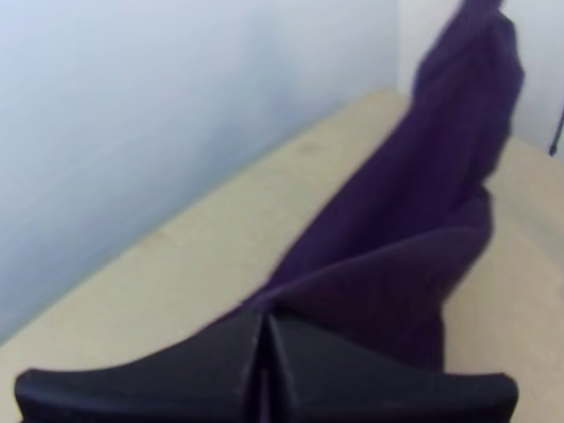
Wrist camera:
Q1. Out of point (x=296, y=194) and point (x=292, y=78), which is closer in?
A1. The nearer one is point (x=296, y=194).

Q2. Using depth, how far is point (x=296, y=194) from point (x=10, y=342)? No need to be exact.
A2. roughly 49 cm

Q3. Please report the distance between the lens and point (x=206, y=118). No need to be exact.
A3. It's about 66 cm away.

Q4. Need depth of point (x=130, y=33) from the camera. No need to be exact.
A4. It's 48 cm away.

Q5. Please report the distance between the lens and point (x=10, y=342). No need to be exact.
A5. Roughly 40 cm from the viewpoint.

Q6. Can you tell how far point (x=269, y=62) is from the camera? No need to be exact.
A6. 70 cm, roughly.

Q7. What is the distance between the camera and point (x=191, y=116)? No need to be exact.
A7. Close to 63 cm.

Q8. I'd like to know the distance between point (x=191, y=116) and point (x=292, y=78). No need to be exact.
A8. Roughly 26 cm.

